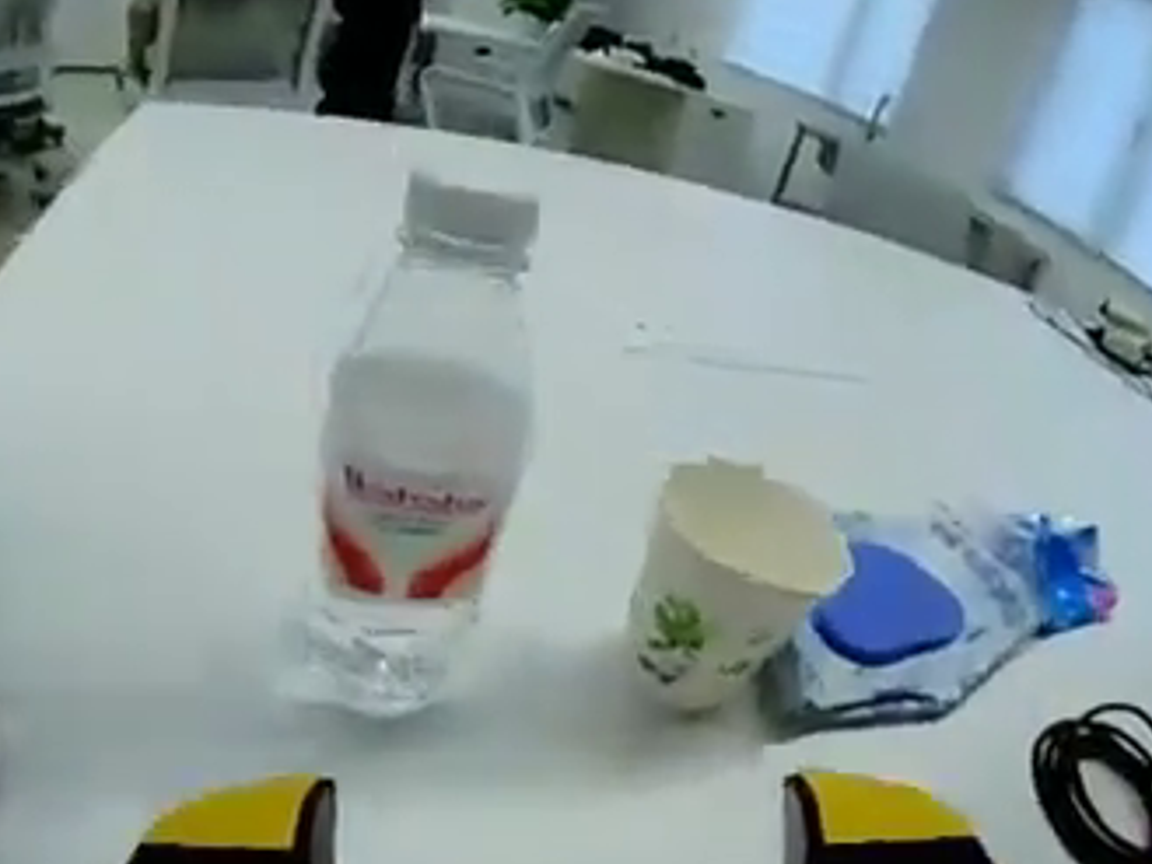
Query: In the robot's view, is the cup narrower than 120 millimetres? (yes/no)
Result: yes
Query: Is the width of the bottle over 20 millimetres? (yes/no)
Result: yes
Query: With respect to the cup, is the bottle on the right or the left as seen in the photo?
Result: left
